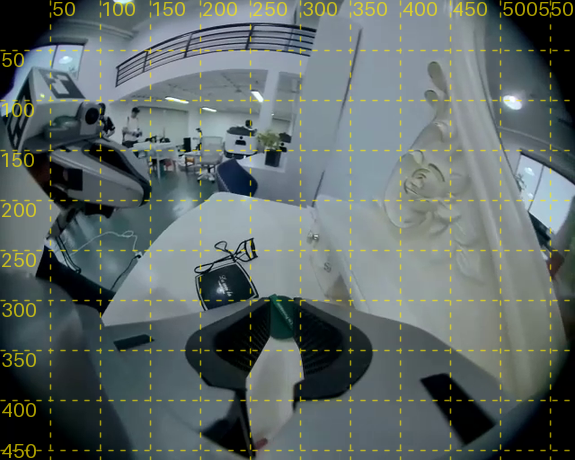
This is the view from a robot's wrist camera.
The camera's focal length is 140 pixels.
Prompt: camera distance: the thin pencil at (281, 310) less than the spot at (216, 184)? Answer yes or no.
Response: Yes.

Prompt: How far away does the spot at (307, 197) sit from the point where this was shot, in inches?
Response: 37.0 inches.

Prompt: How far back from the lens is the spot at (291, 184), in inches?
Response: The spot at (291, 184) sits about 35.3 inches away.

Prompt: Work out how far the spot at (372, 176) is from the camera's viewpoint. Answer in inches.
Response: About 13.4 inches.

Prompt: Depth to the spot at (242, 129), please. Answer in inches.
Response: About 70.9 inches from the camera.

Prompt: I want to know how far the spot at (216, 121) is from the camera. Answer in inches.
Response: The camera is 126.9 inches from the spot at (216, 121).

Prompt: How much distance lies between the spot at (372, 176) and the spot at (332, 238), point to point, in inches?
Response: Roughly 12.1 inches.

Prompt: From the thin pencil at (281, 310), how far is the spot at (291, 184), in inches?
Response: ~33.7 inches

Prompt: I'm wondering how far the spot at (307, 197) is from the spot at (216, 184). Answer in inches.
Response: It's about 90.5 inches.

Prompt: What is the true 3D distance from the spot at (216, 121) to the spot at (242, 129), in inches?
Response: That's roughly 105.6 inches.

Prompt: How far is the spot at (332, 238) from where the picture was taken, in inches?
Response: It's 6.5 inches away.

